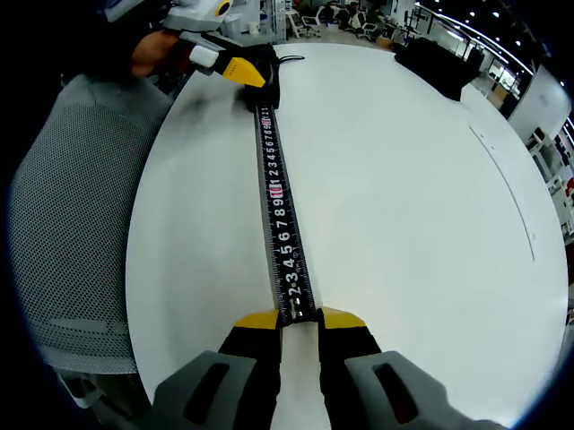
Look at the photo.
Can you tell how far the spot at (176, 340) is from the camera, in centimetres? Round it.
11 centimeters
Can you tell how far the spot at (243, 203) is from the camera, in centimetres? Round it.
16 centimeters
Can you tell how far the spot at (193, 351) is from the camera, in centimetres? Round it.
11 centimeters
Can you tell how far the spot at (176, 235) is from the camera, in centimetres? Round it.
15 centimeters
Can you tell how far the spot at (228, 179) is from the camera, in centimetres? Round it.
17 centimeters
